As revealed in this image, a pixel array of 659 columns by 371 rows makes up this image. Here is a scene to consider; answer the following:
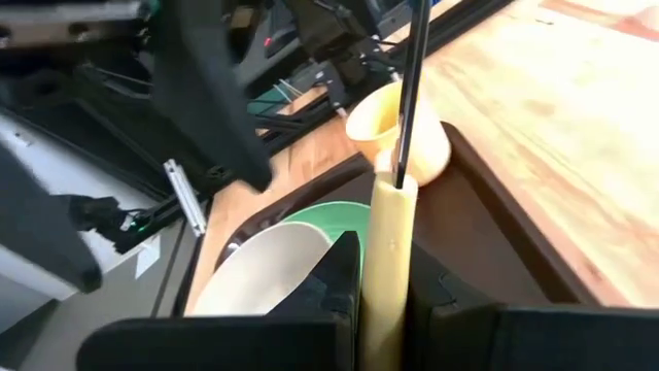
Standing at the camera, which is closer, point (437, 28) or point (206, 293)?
point (206, 293)

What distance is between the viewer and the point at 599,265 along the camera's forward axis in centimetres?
22.6

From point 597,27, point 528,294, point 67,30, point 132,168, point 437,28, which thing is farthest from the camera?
point 132,168

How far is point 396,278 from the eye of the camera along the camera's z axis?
65 millimetres

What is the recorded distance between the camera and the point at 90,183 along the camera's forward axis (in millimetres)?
2654

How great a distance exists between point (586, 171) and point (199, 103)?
30.2cm

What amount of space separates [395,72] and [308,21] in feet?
0.540

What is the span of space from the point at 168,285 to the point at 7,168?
8.975 ft

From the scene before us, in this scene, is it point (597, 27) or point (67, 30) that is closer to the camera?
point (67, 30)

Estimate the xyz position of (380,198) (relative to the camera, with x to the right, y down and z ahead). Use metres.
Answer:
(0.008, 0.002, 0.064)

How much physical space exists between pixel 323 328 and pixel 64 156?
3238 mm

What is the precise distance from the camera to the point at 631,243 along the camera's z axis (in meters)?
0.224

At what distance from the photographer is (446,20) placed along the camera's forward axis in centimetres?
57.0

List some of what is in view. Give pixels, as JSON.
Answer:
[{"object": "yellow-orange cup", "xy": [396, 130]}, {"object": "thin dark shaft", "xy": [409, 83]}]

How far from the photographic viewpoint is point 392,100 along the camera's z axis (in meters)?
0.358

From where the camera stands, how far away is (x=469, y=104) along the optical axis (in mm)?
416

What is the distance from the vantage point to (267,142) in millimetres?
646

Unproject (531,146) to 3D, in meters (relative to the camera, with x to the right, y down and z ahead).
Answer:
(0.190, -0.038, 0.322)
